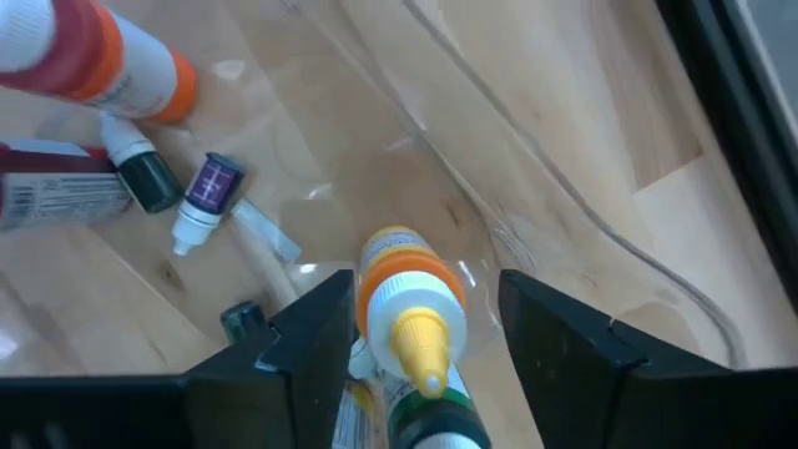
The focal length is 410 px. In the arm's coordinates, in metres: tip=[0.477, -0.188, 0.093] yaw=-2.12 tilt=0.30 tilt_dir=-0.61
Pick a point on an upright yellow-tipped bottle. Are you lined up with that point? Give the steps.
Upright yellow-tipped bottle: at (414, 321)
Spot straight below the gripper: (436, 293)
Offset right in the picture ≈ -0.007 m
Offset up in the picture ≈ -0.006 m
Picture right, in the arm's axes = (cos(yaw), sin(yaw)) = (cos(-2.12), sin(-2.12)) = (-0.522, -0.853)
Picture up, in the arm's axes = (-sin(yaw), cos(yaw)) = (0.853, -0.522)
Move = offset right * picture right + offset up * picture up = -0.007 * (-0.522, -0.853) + (-0.006) * (0.853, -0.522) = (-0.001, 0.009) m
Target = tip + move = (0.477, -0.188) + (-0.001, 0.009) = (0.476, -0.179) m
Length of the move = sqrt((-0.001)^2 + 0.009^2) = 0.009 m
Lined up (within 0.02 m)? 0.009 < 0.02, so yes
